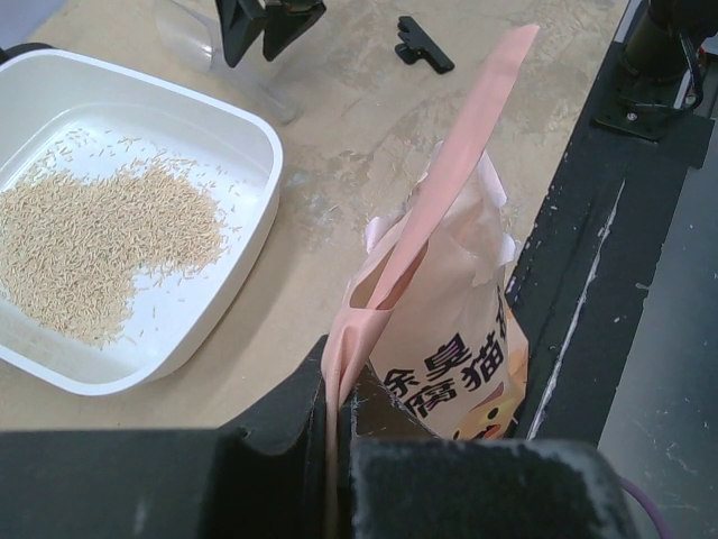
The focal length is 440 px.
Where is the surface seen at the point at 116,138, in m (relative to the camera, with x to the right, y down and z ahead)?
(-0.290, -0.156, 0.502)

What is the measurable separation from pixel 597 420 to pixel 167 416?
36.0cm

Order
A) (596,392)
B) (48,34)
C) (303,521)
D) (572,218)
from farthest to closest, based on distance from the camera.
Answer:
(48,34) → (572,218) → (596,392) → (303,521)

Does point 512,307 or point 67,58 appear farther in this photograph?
point 67,58

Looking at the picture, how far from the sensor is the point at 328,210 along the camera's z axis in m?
0.447

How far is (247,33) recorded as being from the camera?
1.331 feet

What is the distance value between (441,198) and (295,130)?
433 mm

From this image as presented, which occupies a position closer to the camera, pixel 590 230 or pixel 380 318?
pixel 380 318

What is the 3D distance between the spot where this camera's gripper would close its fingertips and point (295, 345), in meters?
0.257

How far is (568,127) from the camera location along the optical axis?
0.464m

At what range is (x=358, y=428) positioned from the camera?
0.075 metres

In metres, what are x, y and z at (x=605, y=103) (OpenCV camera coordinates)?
(0.255, -0.180, 0.461)

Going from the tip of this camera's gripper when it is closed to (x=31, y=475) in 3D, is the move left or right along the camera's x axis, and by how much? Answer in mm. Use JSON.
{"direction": "left", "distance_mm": 16}

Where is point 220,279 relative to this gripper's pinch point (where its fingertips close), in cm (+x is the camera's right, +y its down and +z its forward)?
(-10.5, -2.0, 19.1)

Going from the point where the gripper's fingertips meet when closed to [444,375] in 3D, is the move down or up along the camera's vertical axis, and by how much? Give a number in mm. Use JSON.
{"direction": "down", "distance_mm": 19}

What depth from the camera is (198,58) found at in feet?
1.792

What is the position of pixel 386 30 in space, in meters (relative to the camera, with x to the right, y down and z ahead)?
(0.025, -0.301, 0.539)

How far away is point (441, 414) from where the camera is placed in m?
0.210

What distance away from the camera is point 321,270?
42.2 cm

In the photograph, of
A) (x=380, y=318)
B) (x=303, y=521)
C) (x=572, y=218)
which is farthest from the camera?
(x=572, y=218)

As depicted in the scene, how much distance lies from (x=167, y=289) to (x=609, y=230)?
425 millimetres

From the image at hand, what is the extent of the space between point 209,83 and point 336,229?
0.264 meters

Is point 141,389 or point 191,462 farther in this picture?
point 141,389

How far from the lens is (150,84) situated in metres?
0.426

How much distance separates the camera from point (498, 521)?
0.097ft

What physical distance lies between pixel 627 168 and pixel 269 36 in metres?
0.397

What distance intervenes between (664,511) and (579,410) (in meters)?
0.086
